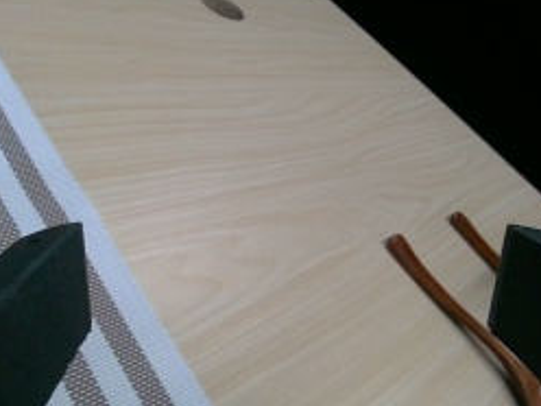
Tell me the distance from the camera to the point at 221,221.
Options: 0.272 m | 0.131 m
0.272 m
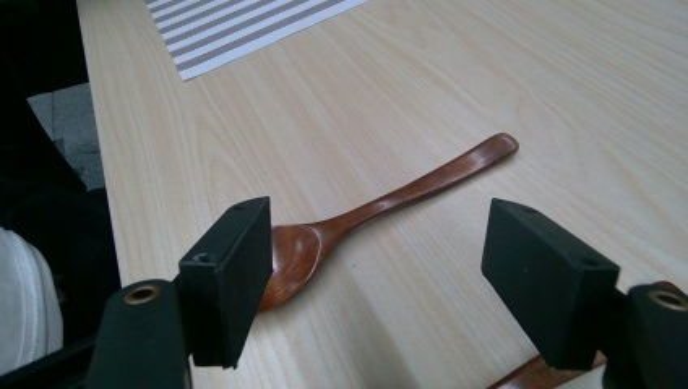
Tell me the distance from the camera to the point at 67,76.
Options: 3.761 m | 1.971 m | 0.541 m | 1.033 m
1.033 m
